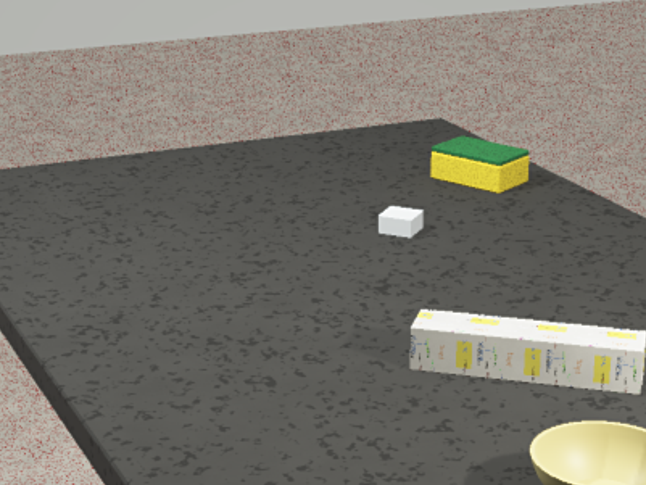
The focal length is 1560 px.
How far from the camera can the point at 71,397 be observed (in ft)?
4.024

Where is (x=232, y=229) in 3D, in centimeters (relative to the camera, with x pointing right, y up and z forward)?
(-9.3, 1.3, 161.2)

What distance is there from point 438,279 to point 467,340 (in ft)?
0.737

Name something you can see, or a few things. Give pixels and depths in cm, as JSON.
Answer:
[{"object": "sponge", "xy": [480, 165], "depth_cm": 173.4}, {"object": "block", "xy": [400, 221], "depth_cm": 158.9}, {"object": "box", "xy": [529, 352], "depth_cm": 124.5}, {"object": "bowl", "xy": [606, 466], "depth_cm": 109.7}]

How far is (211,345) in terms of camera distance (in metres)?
1.325

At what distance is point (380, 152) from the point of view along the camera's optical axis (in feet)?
6.190

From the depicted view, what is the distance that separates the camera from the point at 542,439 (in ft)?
3.549

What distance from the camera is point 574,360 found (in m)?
1.238

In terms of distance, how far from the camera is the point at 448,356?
1.265 metres

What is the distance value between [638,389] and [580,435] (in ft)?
0.485

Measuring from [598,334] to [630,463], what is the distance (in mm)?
179

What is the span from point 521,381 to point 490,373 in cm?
2.5

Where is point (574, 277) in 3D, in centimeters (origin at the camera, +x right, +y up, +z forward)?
(23.9, -3.4, 148.1)

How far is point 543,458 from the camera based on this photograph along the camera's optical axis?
1.079 metres

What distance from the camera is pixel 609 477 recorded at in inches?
42.99
